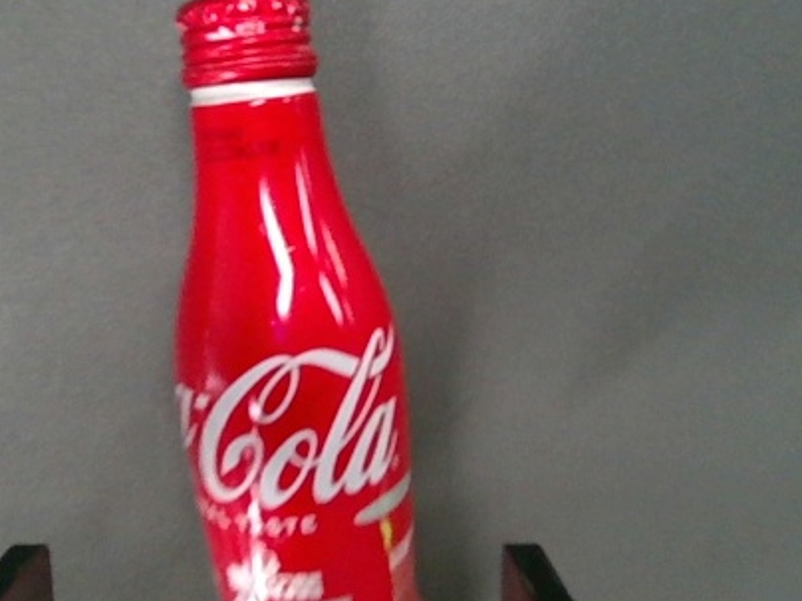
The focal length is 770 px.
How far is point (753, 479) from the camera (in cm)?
21.8
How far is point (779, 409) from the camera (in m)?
0.21
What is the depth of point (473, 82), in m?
0.19
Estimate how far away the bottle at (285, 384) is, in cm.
15.8
